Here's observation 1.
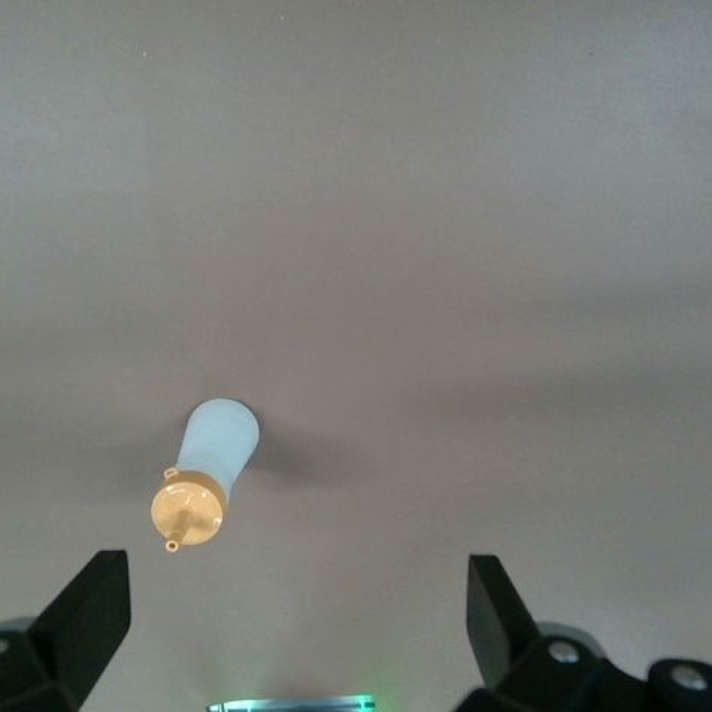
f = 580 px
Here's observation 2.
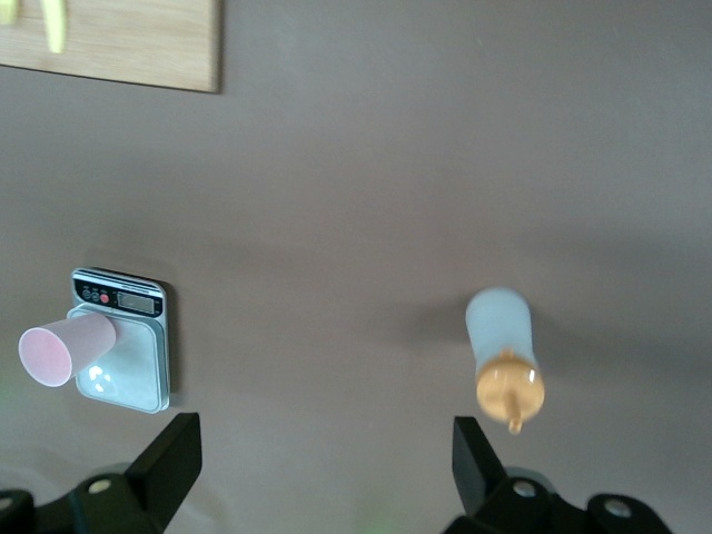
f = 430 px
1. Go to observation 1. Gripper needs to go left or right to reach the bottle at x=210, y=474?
left
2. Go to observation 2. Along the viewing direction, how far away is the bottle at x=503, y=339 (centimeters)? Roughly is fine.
39
